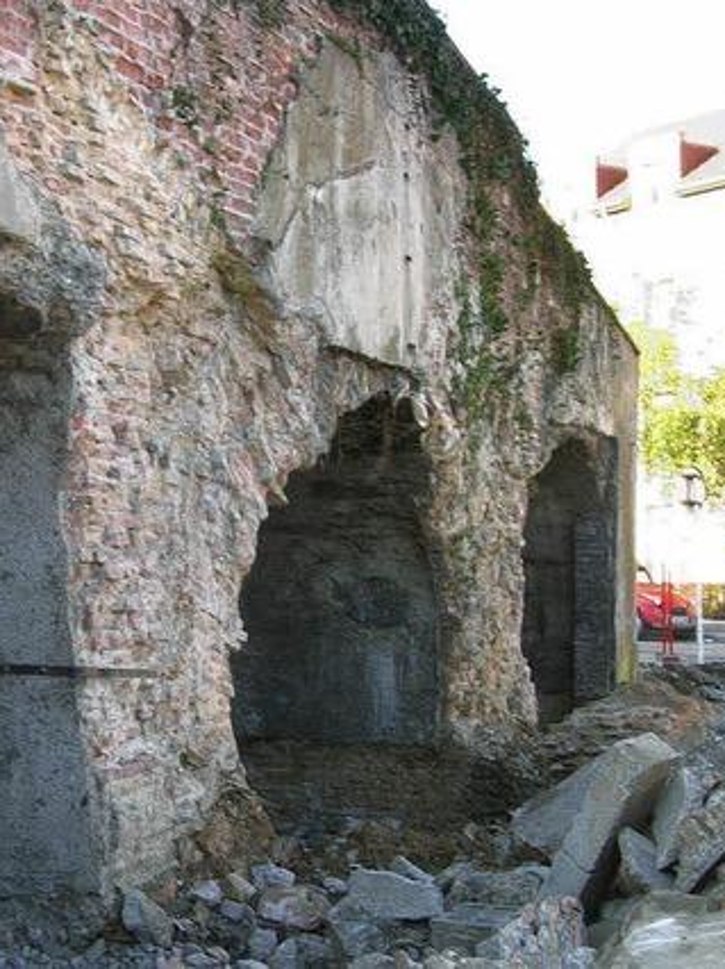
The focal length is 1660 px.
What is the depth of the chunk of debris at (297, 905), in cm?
694.5
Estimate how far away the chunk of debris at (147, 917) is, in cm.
637.9
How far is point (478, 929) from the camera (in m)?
6.617
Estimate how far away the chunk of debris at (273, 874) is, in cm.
732.4
